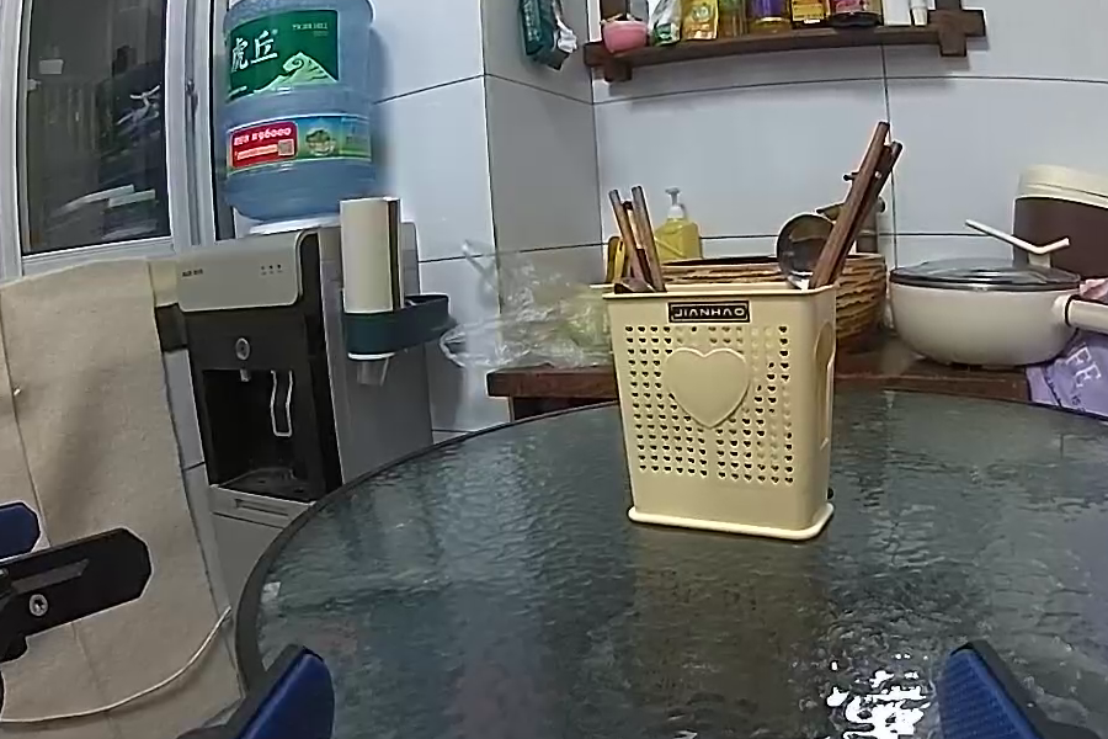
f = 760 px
Considering only the image's vertical axis, the way the cream perforated utensil holder at x=725, y=371 lies from the metal spoon at x=800, y=243 is down.
To sit at the horizontal centre of the frame, the metal spoon at x=800, y=243 should move left.
For horizontal centring in the image, the cream perforated utensil holder at x=725, y=371 has to move to the left.
